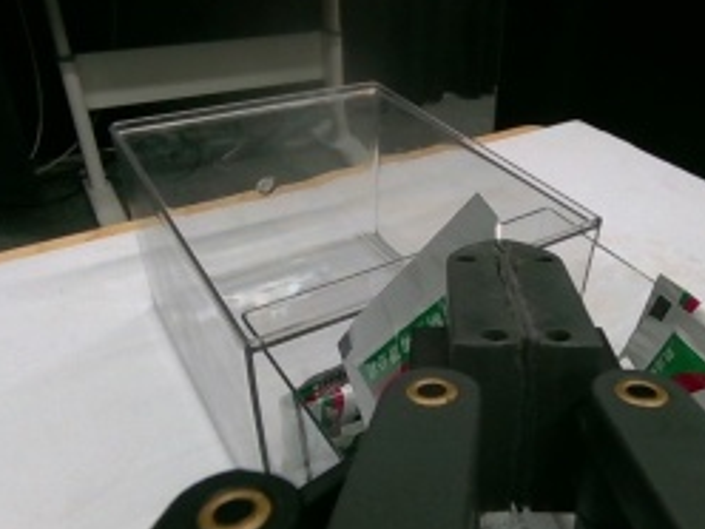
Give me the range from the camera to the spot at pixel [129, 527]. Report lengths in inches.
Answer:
around 11.9 inches
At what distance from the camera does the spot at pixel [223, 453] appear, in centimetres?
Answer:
around 36.0 centimetres
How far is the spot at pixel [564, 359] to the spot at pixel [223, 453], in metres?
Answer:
around 0.313 metres
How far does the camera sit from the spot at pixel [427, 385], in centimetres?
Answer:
around 7.4 centimetres
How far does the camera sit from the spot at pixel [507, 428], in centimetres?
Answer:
around 8.1 centimetres
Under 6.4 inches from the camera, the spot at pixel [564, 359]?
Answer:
yep
